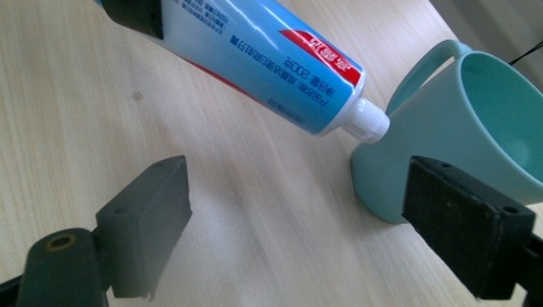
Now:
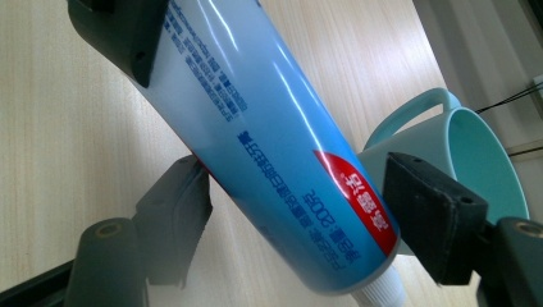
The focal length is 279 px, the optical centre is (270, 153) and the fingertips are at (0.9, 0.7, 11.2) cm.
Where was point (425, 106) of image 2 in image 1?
[437, 63]
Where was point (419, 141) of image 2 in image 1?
[433, 96]
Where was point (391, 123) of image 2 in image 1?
[404, 90]
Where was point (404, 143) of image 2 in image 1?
[417, 103]
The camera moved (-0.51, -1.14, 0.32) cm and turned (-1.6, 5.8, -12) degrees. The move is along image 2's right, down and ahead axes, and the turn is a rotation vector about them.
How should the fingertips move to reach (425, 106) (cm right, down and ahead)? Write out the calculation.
In image 1: (437, 63)
Lens distortion: small
Corrected for the turn = (437, 63) rotated by (1.6, -5.8, 12) degrees = (417, 92)
Parallax in y = 92 − 106 = -14 px
Pixels from centre = 92 − 153 = -61 px
Depth = (focal length × move down − pixels from centre × move ahead) / parallax = (279 × (-1.14) − (-61) × 0.32) / (-14) = (-318.06 − (-19.52)) / (-14) = -298.54 / (-14) = 21.3 cm
Right of the camera = (x − centre x) × depth / focal length = (425 − 270) × 21.3 / 279 = 11.8 cm
Down from the camera = (y − centre y) × depth / focal length = (106 − 153) × 21.3 / 279 = -3.6 cm
Offset = (right, down, depth) − fingertips = (11.8, -3.6, 21.3) − (0.9, 0.7, 11.2) = (10.9, -4.3, 10.1) cm
If I closed now, would that point be between the fingertips? no
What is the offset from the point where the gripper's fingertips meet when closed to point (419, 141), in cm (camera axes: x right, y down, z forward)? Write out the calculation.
In image 1: (433, 96)
Lens distortion: small
Corrected for the turn = (433, 96) rotated by (1.6, -5.8, 12) degrees = (406, 122)
Parallax in y = 122 − 141 = -19 px
Pixels from centre = 122 − 153 = -31 px
Depth = (focal length × move down − pixels from centre × move ahead) / parallax = (279 × (-1.14) − (-31) × 0.32) / (-19) = (-318.06 − (-9.92)) / (-19) = -308.14 / (-19) = 16.2 cm
Right of the camera = (x − centre x) × depth / focal length = (419 − 270) × 16.2 / 279 = 8.7 cm
Down from the camera = (y − centre y) × depth / focal length = (141 − 153) × 16.2 / 279 = -0.7 cm
Offset = (right, down, depth) − fingertips = (8.7, -0.7, 16.2) − (0.9, 0.7, 11.2) = (7.8, -1.4, 5.0) cm
If I closed now, would that point be between the fingertips? no
